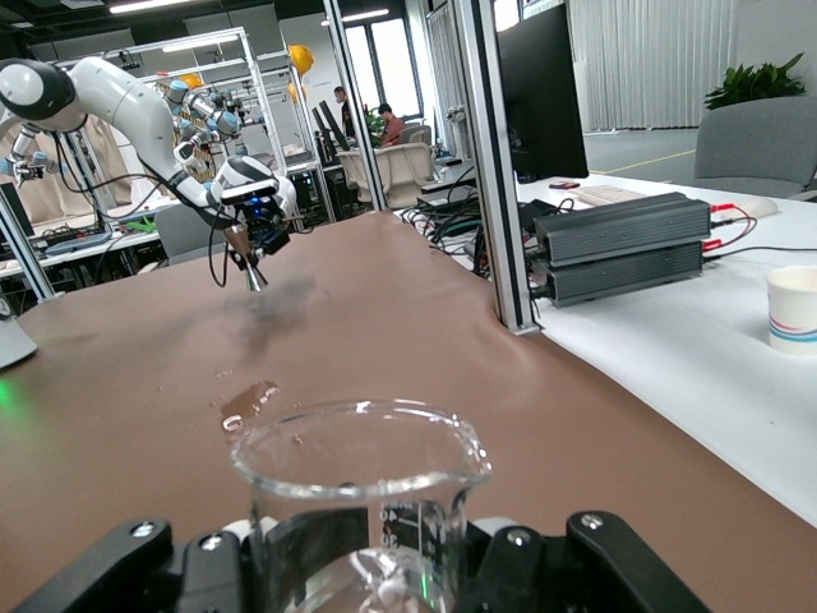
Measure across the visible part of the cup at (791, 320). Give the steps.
Real span ≈ 9.8 cm
Edge pixels: (791, 267), (791, 354)
Apparent span = 354 − 267 = 87 px
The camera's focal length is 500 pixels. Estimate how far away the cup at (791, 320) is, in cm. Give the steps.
Depth = focal length × real span / apparent span = 500 × 9.8 / 87 = 56.3 cm
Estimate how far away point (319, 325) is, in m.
0.90
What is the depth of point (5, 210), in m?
1.51
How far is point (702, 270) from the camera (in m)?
0.78
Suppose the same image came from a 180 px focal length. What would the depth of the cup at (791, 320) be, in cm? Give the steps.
Depth = focal length × real span / apparent span = 180 × 9.8 / 87 = 20.3 cm
